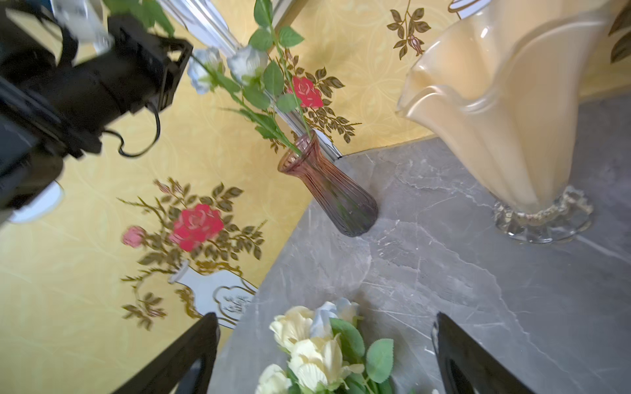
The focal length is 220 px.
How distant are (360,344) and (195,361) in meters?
0.263

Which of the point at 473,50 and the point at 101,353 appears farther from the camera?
the point at 101,353

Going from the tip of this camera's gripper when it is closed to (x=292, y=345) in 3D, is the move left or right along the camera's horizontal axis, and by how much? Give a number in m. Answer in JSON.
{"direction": "left", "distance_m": 0.044}

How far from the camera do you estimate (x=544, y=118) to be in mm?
169

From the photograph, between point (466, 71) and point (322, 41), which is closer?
point (466, 71)

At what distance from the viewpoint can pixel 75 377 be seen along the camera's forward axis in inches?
18.31

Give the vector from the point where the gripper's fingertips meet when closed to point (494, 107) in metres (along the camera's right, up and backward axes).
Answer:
(0.116, 0.108, -0.055)

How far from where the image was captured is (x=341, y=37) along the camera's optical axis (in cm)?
48.1

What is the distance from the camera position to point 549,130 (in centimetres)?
17.6

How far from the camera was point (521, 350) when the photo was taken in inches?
8.71

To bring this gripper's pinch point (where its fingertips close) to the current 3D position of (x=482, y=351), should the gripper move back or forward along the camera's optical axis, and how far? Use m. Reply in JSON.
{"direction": "back", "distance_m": 0.023}

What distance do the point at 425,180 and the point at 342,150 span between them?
1.237ft

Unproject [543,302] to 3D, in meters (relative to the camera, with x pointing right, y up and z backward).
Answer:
(0.231, -0.102, -0.232)

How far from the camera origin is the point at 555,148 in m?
0.190

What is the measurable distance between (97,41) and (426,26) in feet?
1.552

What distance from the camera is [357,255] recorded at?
0.441m

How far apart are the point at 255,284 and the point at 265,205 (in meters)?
0.236

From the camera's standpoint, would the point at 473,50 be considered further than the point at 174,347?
Yes

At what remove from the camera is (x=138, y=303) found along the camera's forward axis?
0.528 m

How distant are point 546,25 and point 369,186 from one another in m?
0.426

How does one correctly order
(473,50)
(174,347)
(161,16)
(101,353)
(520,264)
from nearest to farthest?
(174,347) → (473,50) → (520,264) → (161,16) → (101,353)

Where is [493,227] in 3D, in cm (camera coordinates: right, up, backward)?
(23.7, -3.8, -30.8)

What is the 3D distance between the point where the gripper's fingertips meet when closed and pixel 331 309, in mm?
273

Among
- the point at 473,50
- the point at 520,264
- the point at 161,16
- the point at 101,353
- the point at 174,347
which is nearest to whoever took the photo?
the point at 174,347

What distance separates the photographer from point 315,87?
2.042 feet

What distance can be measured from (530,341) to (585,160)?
0.754 feet

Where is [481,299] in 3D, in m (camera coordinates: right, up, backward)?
(0.193, -0.115, -0.268)
